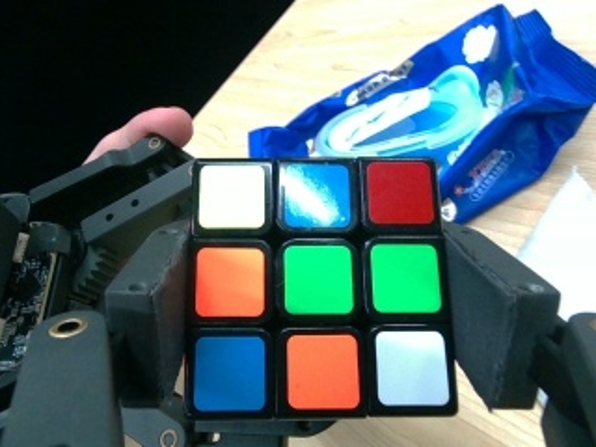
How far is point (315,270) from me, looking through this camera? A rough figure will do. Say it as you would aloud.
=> Nine centimetres
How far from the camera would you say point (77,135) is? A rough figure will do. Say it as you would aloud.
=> Eighty-seven centimetres
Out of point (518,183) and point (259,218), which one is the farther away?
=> Point (518,183)
